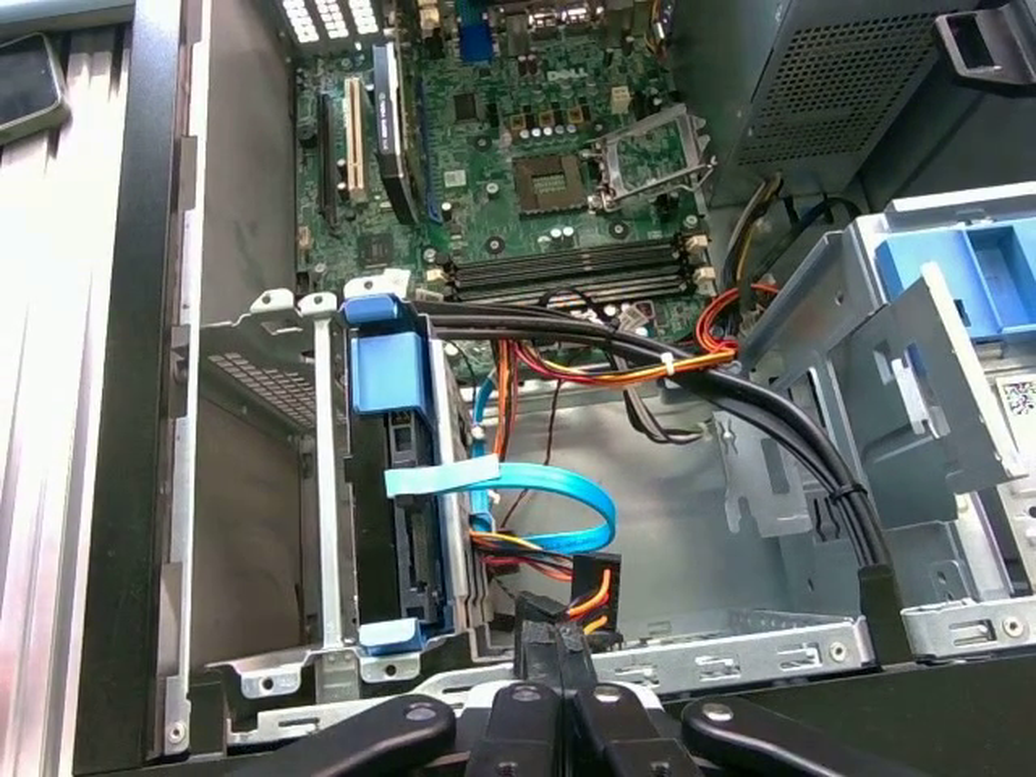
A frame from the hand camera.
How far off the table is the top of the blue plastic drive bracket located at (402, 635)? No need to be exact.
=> around 164mm
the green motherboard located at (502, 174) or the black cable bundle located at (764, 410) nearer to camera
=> the black cable bundle
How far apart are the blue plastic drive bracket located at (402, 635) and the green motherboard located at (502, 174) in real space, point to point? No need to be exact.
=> around 302mm
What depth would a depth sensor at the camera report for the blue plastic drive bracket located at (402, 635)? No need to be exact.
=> around 184mm
